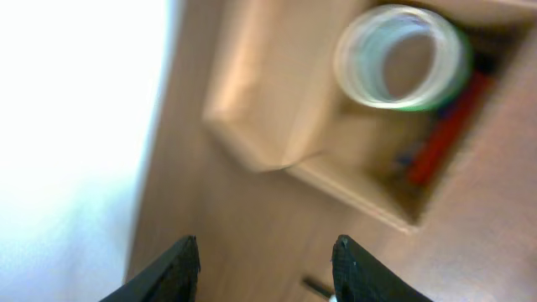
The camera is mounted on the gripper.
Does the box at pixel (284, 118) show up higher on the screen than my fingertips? yes
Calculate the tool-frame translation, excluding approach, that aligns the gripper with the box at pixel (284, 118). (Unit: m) 0.021 meters to the right, 0.058 meters down
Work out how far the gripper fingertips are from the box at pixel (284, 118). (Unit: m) 0.308 meters
